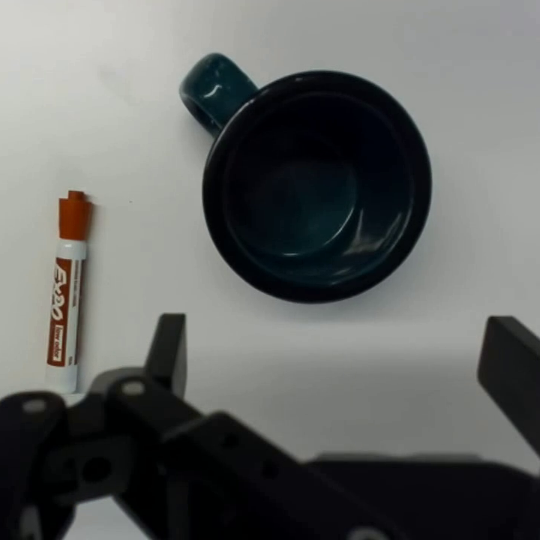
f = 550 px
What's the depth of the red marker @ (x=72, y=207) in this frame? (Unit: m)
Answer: Approximately 0.312m.
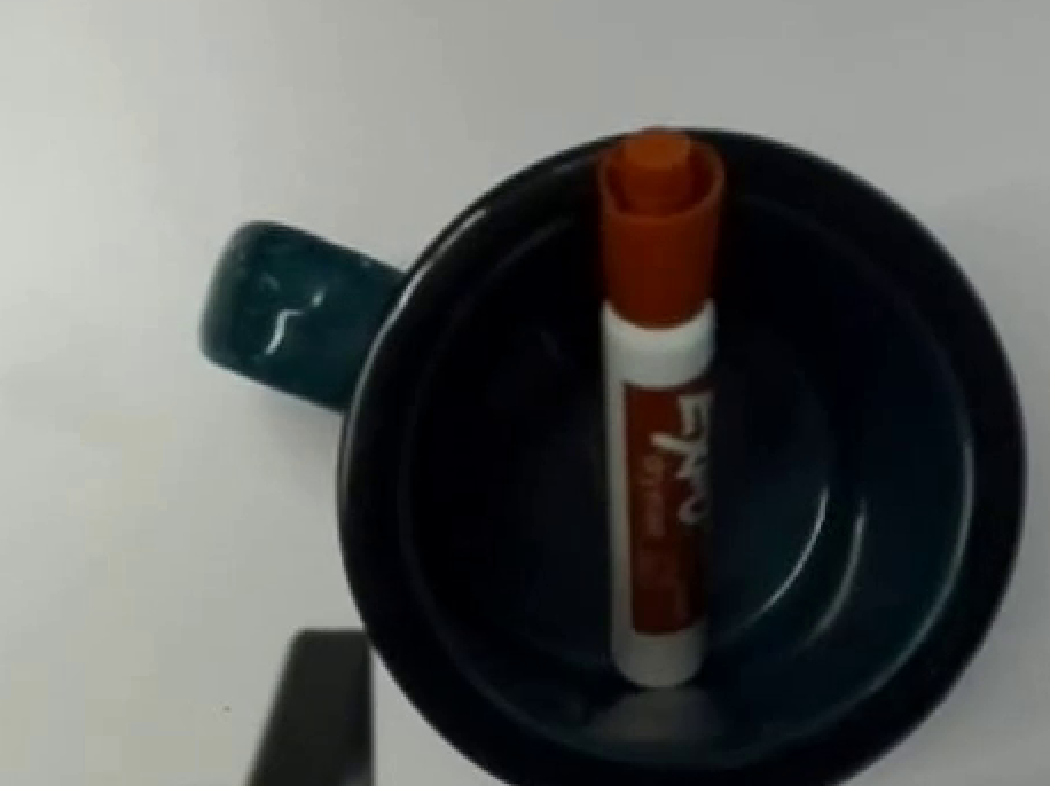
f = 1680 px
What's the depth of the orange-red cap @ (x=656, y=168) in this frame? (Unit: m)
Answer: Approximately 0.228m.
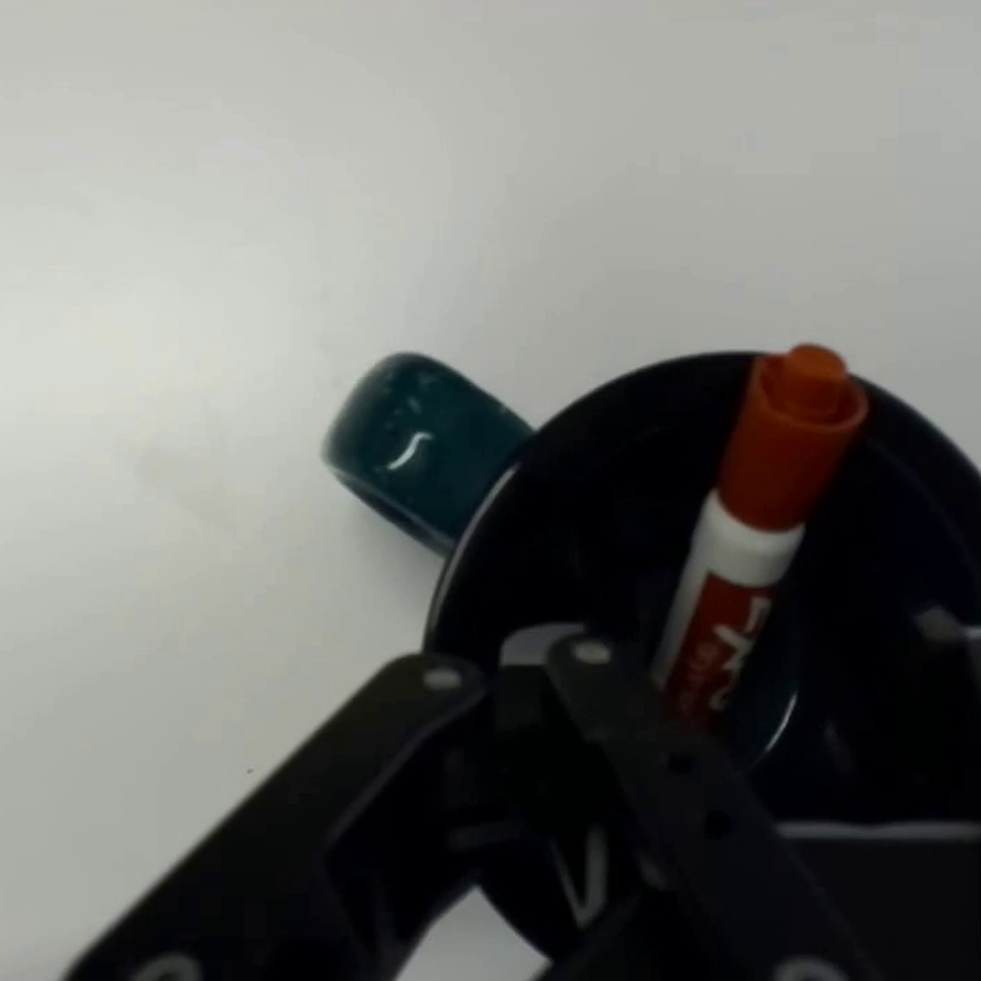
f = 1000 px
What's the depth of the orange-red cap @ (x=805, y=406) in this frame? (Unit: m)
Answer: Approximately 0.143m.
